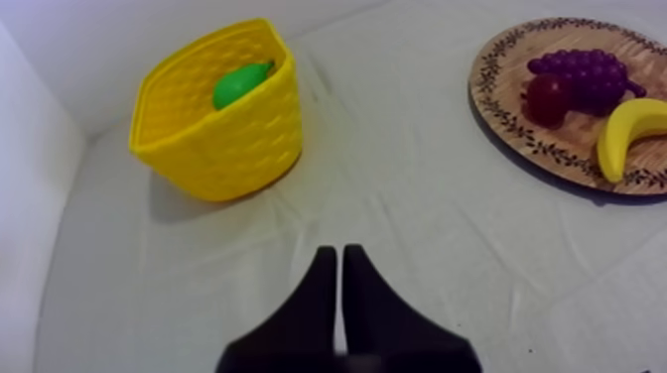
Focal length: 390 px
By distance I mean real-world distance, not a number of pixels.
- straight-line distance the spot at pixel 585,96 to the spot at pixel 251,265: 39 cm.
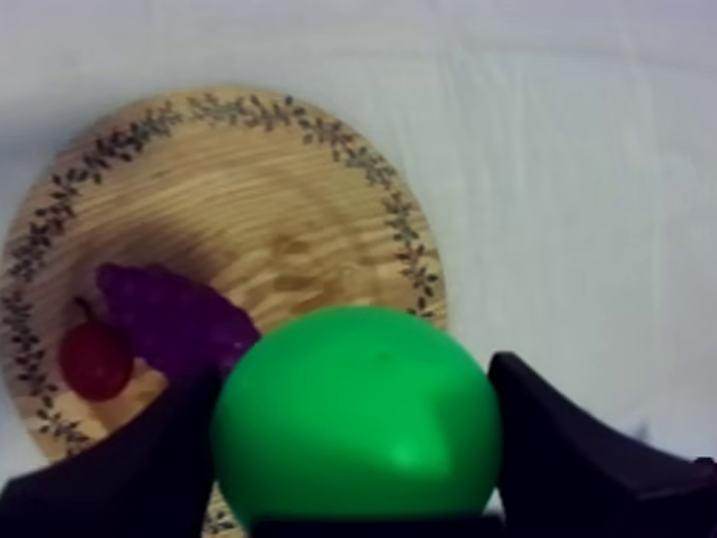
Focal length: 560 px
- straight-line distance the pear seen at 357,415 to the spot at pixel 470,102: 40 cm.
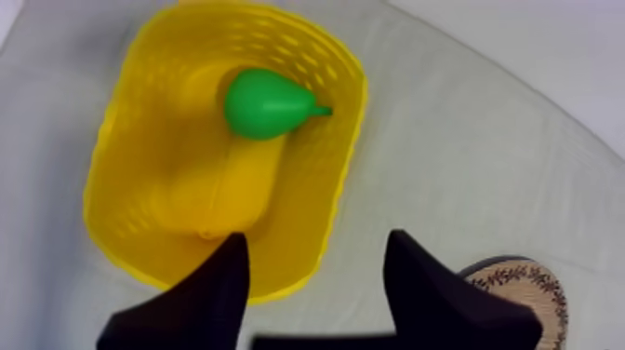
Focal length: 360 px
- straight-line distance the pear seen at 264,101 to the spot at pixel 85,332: 33 cm.
